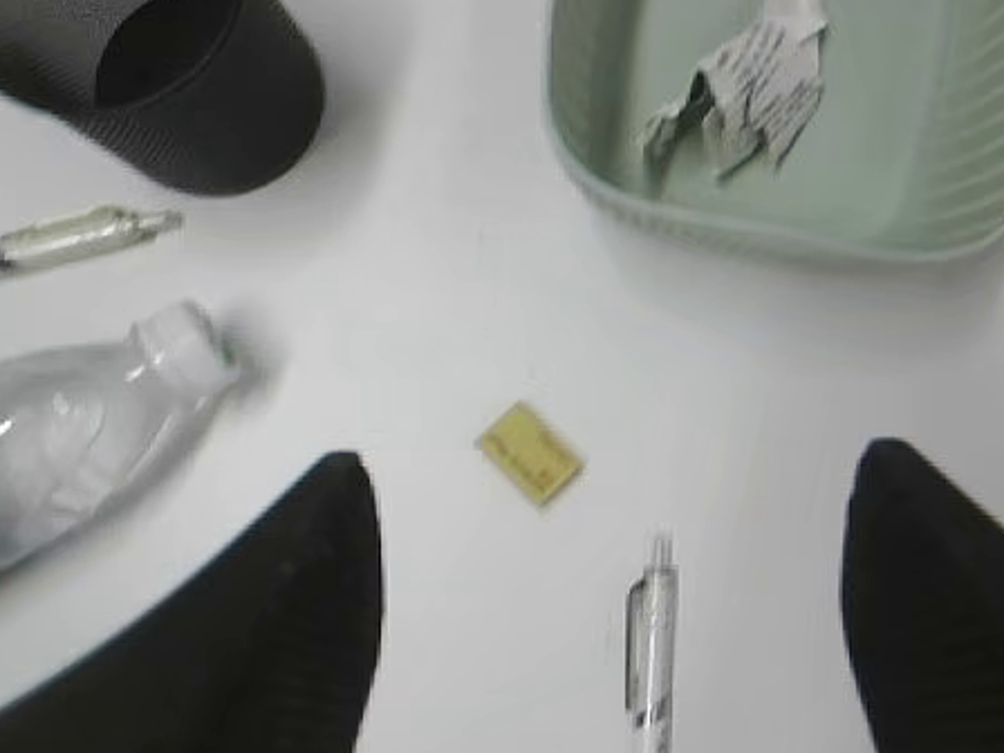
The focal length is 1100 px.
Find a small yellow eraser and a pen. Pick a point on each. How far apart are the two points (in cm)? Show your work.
Small yellow eraser: pixel (532, 456), depth ≈ 37.4 cm
Pen: pixel (653, 599), depth ≈ 37.1 cm
Offset in the image plane ≈ 6.3 cm
Depth offset = 37.4 - 37.1 = 0.3 cm
Straight-line distance = √(offset in the image plane² + depth offset²) = √(6.3² + 0.3²) = 6.3 cm
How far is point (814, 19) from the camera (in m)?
0.40
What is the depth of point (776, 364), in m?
0.39
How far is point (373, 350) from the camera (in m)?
0.39
